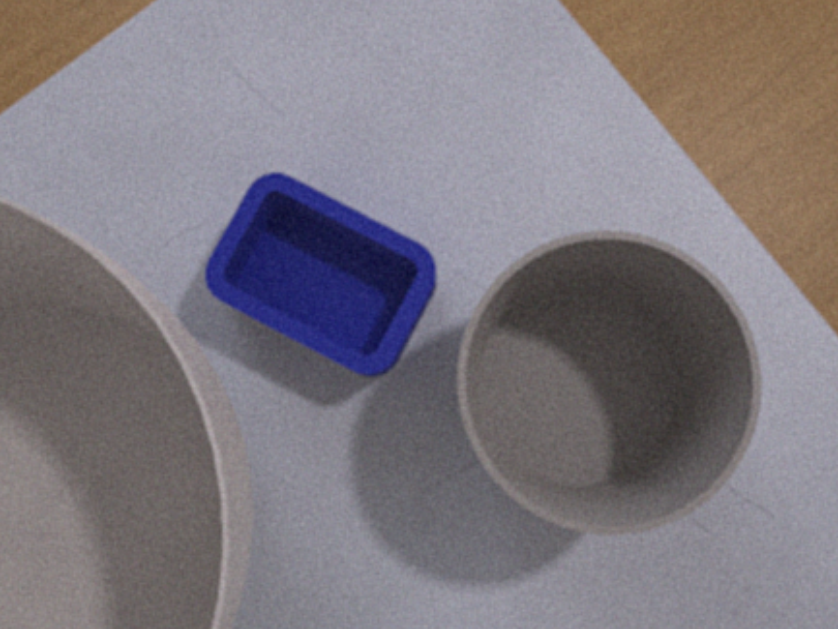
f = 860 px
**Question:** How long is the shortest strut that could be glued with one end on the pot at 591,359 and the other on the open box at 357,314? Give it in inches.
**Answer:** 0.9

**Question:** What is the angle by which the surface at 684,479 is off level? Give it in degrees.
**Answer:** 84

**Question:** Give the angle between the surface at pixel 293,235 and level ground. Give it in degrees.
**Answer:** 0

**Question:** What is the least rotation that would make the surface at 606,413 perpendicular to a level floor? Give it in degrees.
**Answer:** 90

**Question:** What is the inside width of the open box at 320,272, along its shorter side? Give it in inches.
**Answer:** 1.7

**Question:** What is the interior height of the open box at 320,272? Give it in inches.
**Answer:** 1.0

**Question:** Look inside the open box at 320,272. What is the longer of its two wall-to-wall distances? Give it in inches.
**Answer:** 2.8

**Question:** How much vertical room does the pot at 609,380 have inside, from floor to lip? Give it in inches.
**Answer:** 2.7

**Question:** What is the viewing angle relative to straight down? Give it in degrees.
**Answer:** 7

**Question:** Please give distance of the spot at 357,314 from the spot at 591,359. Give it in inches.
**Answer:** 4.0

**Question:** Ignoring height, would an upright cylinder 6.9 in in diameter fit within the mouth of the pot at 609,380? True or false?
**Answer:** false

